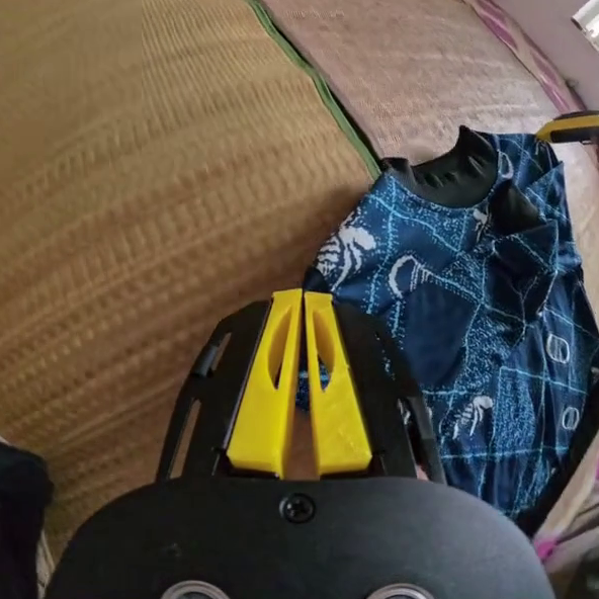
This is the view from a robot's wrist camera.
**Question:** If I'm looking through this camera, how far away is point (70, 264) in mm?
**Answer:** 260

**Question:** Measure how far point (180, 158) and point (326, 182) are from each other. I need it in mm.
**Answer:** 184

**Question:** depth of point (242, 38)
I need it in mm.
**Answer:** 361

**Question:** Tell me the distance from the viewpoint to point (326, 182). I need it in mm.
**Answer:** 341

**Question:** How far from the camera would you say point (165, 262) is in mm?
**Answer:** 285

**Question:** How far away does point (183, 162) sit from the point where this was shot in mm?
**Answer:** 307

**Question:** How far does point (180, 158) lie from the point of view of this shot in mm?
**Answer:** 307

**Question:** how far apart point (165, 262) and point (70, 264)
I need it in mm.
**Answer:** 117

